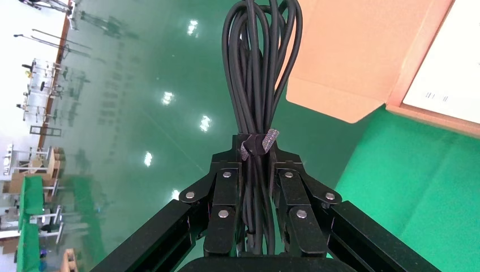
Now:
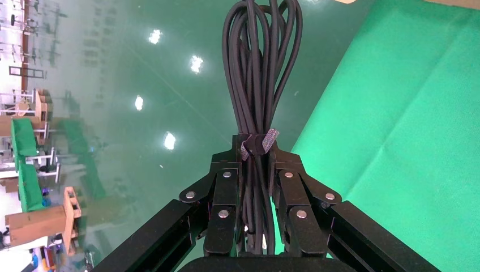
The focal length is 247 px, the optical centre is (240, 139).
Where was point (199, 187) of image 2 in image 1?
on the gripper
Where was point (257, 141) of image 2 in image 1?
on the gripper
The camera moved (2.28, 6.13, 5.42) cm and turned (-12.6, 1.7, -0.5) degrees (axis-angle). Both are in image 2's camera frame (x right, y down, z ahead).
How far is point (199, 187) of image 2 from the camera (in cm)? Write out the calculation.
Same point in image 1: it moves with the camera, so can't triangulate
Estimated depth ≈ 11.4 cm
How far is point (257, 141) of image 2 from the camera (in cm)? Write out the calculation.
Same point in image 1: it moves with the camera, so can't triangulate
Estimated depth ≈ 14.4 cm
